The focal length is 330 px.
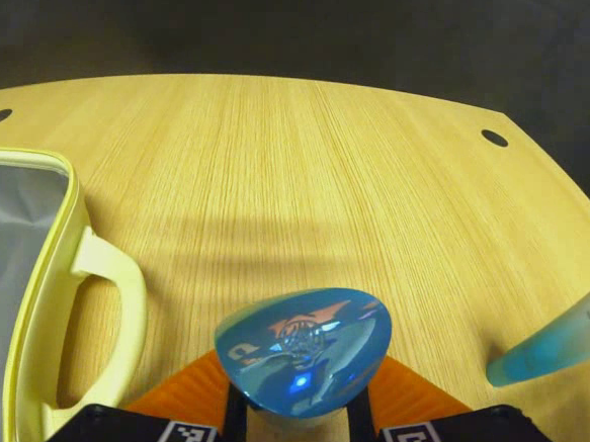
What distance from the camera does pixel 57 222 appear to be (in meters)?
0.159

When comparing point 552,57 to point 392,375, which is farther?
point 552,57

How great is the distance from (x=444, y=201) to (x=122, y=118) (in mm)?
409

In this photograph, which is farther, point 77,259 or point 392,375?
point 77,259

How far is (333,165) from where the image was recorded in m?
0.340

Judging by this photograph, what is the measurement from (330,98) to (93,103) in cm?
36.5

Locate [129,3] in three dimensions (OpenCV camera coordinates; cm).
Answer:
(-25.4, -36.8, 33.5)

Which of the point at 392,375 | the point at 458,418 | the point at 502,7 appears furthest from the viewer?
the point at 502,7

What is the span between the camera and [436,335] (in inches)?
8.16

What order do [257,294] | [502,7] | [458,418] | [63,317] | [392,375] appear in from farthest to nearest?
[502,7], [257,294], [63,317], [392,375], [458,418]

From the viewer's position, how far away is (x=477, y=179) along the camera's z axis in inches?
14.32

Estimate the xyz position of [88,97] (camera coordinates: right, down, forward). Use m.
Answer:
(-0.323, -0.213, 0.395)

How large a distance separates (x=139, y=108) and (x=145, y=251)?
269mm

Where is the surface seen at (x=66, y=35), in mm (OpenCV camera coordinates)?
(-388, -345, 354)

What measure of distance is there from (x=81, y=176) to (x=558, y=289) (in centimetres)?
50.9

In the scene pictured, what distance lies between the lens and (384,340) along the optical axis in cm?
9.8

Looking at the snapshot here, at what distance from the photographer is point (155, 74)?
0.466 metres

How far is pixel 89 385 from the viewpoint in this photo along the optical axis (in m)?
0.151

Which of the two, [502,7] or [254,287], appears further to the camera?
[502,7]

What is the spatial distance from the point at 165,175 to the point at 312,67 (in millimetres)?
347

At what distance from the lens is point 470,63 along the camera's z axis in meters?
0.472

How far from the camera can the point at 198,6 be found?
366mm

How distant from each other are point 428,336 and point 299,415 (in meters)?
0.159
